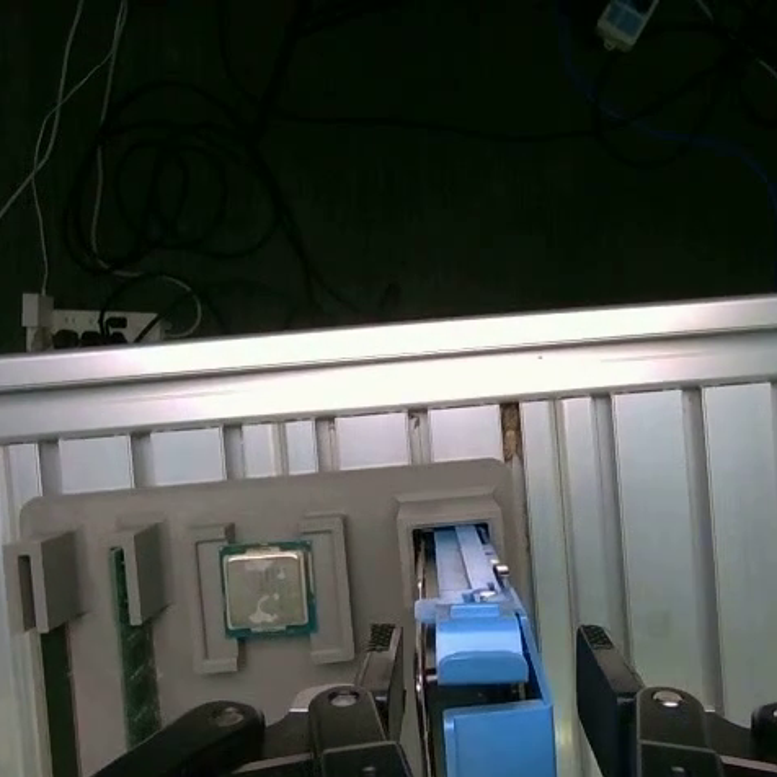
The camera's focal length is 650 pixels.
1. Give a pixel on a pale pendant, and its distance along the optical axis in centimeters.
This photo doesn't show any pale pendant.
2. Find the grey holder plate. Give the pixel, then the depth in centimeters.
(260, 508), 27 centimeters
3. Find a processor and give the pixel.
(266, 588)
4. Find a memory stick and give the pixel.
(136, 655)
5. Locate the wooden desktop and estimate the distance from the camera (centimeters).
No wooden desktop in view, so I can't say.
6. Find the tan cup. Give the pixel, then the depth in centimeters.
I can't answer that: there isn't a tan cup in the photo.
